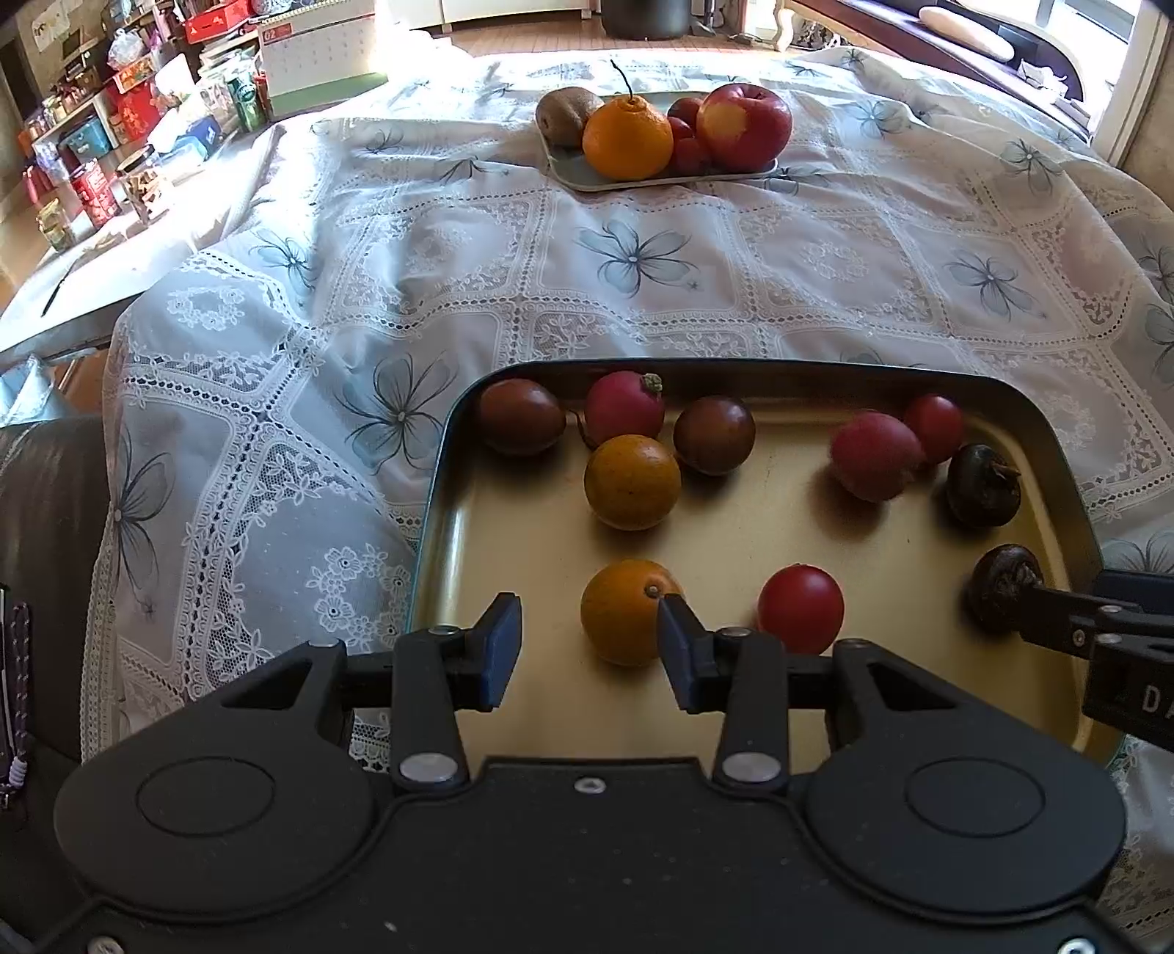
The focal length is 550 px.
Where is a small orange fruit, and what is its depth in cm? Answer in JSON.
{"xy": [621, 597], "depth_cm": 17.8}
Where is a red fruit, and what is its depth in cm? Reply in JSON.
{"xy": [878, 455], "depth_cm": 21.1}
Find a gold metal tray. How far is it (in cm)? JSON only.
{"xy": [519, 528], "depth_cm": 23.3}
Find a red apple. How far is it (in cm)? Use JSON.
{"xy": [743, 124], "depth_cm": 33.9}
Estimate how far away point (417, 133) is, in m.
0.462
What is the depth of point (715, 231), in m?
0.332
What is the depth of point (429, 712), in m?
0.073
